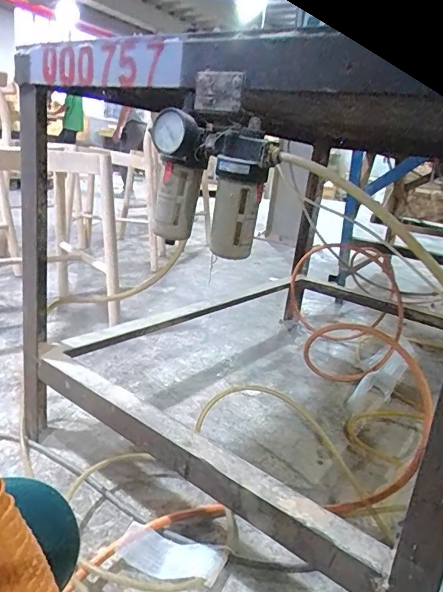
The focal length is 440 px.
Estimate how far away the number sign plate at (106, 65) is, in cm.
59.4
